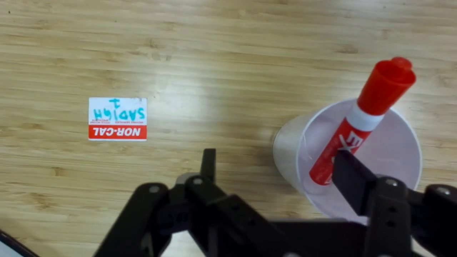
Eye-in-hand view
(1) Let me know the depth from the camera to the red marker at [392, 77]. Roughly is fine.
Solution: Around 11 centimeters.
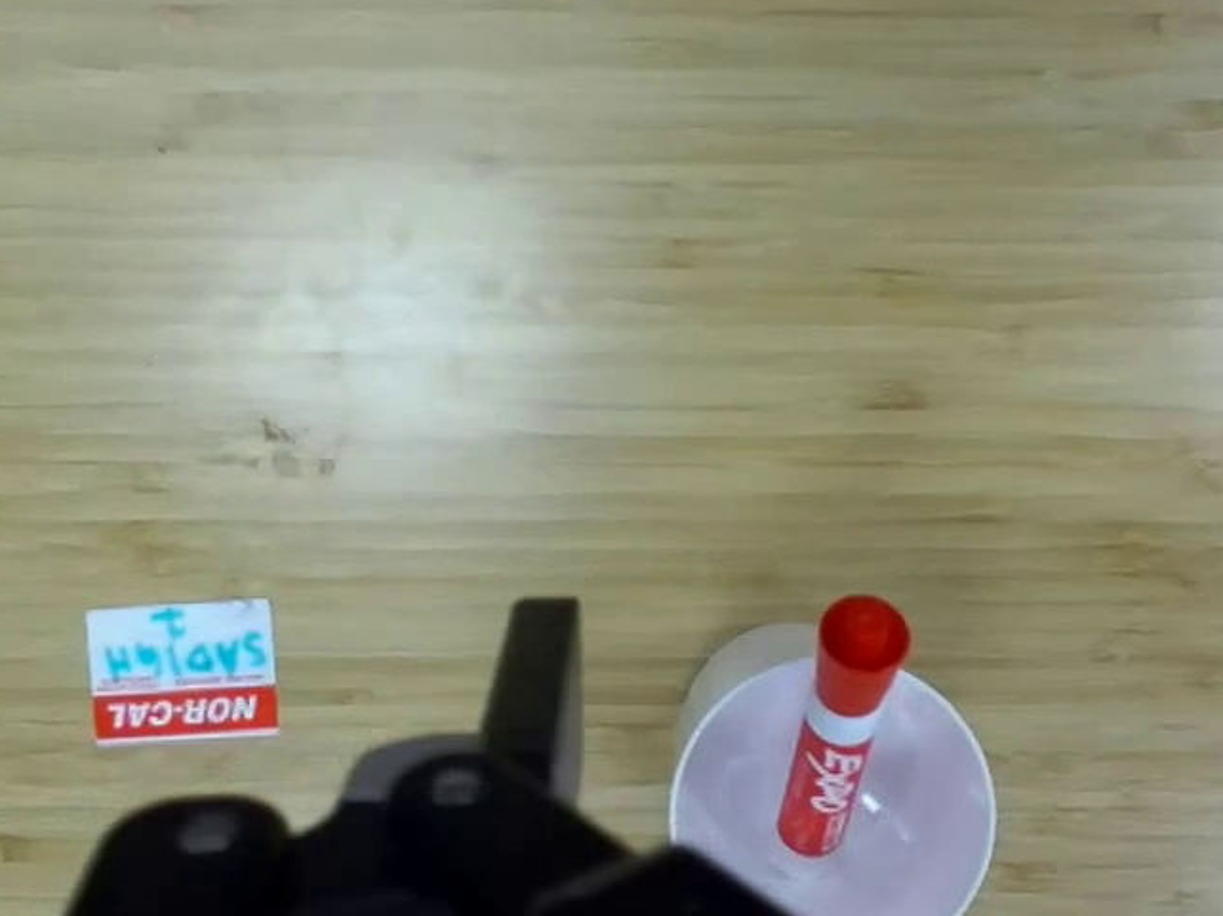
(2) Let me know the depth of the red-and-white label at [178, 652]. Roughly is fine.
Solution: Around 39 centimeters.
